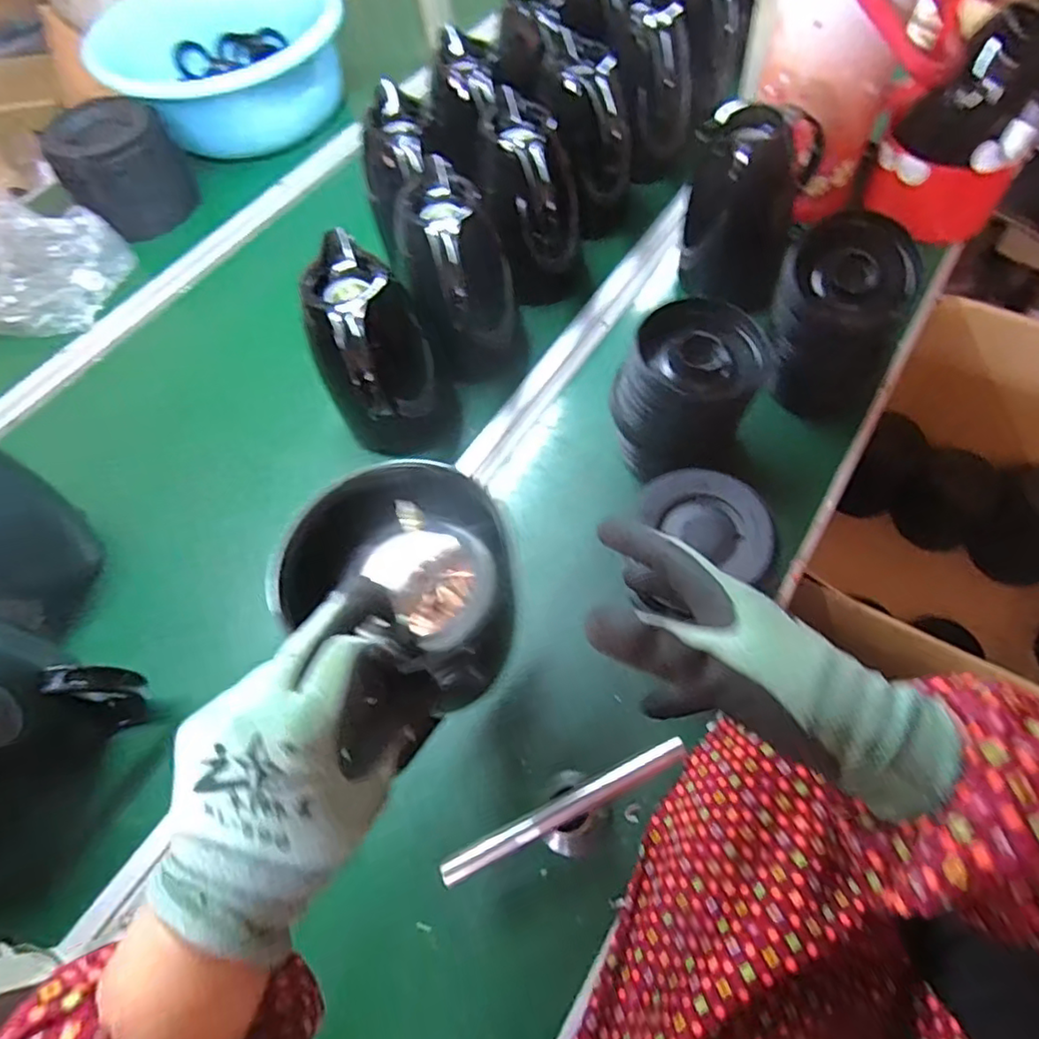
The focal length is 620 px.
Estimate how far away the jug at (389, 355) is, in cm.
63.3
